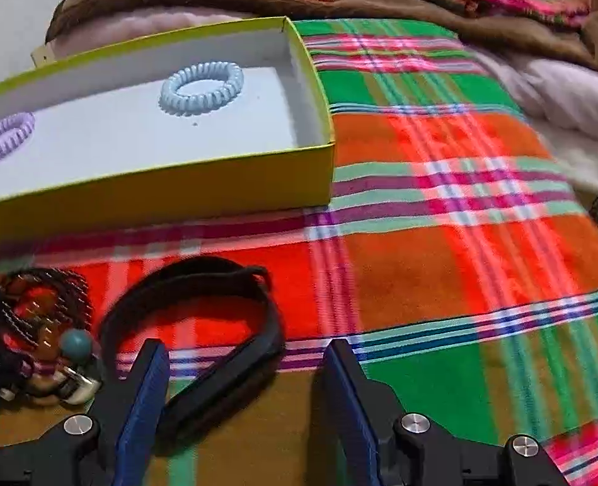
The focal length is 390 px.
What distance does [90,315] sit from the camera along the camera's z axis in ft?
0.44

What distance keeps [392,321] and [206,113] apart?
156 mm

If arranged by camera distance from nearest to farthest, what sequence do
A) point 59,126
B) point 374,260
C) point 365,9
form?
1. point 374,260
2. point 59,126
3. point 365,9

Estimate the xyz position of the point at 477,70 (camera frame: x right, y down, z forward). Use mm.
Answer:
(141, -131, 255)

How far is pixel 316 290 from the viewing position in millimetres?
142

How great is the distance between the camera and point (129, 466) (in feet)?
0.21

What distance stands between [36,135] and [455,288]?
269 millimetres

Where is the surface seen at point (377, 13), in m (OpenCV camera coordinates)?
(0.099, -0.263, 0.386)

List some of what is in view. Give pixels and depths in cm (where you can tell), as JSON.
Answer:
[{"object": "pale blue coil hair tie", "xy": [202, 88]}, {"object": "yellow-green box", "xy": [120, 202], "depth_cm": 14.9}, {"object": "lilac coil hair tie", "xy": [5, 138]}, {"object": "black headband", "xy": [193, 328], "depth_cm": 13.3}]

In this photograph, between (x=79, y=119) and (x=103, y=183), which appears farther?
(x=79, y=119)

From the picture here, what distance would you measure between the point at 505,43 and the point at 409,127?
0.31m

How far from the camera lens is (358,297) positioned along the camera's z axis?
0.459ft

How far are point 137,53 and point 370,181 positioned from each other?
189mm

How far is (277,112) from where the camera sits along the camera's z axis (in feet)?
0.70

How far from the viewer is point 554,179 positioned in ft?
0.59

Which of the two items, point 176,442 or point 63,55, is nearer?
point 176,442

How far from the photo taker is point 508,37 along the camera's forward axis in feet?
1.23

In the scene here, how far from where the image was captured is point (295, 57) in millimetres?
224
